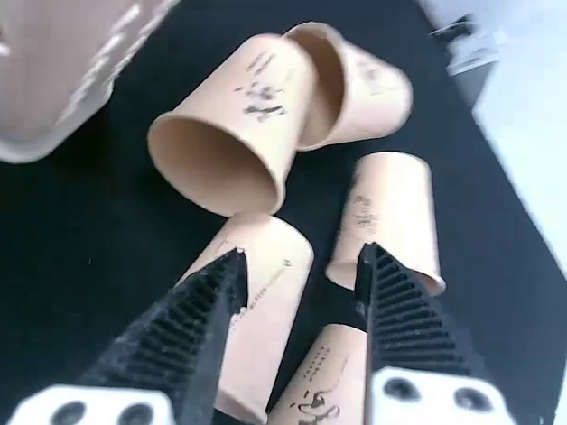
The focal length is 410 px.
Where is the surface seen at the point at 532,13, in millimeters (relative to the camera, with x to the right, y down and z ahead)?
(660, -527, 1085)

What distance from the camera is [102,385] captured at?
0.078 m

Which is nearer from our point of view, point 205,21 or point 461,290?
point 205,21

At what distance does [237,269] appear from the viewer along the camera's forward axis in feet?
0.401

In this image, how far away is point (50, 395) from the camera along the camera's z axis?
0.074 meters

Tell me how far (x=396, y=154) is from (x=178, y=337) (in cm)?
24.8

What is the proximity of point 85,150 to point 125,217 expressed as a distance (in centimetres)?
3.9

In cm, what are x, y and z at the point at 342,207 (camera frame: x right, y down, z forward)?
(4.5, -0.3, 31.6)

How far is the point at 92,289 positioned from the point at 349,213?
0.556 feet

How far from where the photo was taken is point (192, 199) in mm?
227

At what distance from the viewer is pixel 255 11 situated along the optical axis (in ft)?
0.947

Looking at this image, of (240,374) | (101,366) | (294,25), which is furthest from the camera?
(294,25)

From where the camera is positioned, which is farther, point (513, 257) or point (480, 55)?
point (480, 55)

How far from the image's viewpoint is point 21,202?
0.187 meters

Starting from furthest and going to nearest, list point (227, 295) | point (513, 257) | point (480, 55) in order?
point (480, 55) > point (513, 257) > point (227, 295)

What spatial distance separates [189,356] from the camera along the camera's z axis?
0.090 meters

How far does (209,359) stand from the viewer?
0.325ft

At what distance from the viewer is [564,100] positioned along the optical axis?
2.666 feet

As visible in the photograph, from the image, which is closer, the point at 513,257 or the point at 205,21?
the point at 205,21

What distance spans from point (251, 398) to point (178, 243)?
98 mm

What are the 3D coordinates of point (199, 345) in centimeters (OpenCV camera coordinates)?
(-1.9, 3.0, 9.3)

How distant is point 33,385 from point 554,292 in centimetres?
57.4

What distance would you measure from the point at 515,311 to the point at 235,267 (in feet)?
1.469
